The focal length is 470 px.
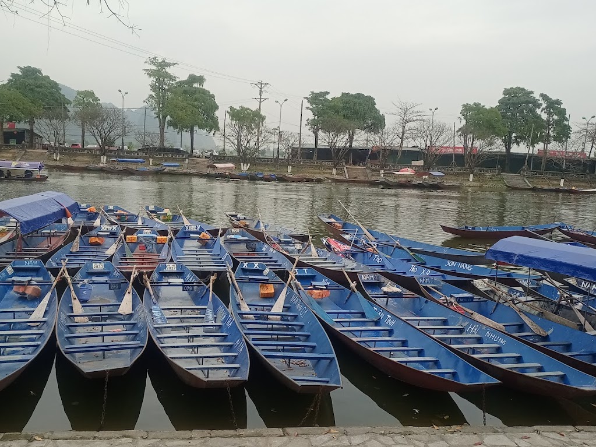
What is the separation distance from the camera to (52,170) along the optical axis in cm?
5253

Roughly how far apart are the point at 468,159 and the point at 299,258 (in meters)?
54.2

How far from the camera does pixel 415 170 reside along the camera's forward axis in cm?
6236

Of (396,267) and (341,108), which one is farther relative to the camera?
(341,108)

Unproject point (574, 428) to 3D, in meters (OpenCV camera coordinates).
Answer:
(3.79, 2.81, 6.76)

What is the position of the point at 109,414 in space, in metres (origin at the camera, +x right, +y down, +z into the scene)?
(-3.06, 3.08, 7.43)

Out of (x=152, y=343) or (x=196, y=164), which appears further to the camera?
(x=196, y=164)

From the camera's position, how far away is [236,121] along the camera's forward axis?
65.1 m

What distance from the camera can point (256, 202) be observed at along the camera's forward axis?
36.4 meters

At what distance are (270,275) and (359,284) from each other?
8.06 ft

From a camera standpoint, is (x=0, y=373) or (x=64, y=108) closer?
(x=0, y=373)

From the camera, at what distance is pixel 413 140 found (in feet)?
224

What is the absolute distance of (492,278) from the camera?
14637 millimetres

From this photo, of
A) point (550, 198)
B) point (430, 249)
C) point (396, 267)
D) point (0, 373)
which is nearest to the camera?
point (0, 373)

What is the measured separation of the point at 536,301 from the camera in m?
12.5

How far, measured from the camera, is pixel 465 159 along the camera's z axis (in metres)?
64.5

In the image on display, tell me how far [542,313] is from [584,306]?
113 centimetres

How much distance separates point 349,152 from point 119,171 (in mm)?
34201

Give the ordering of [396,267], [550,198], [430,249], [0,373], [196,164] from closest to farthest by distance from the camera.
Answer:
[0,373] < [396,267] < [430,249] < [550,198] < [196,164]

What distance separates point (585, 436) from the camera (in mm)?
6534

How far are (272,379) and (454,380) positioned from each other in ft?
10.1

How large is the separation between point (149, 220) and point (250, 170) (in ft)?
137

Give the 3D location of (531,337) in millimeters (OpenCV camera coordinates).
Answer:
(4860, 2387, 10207)
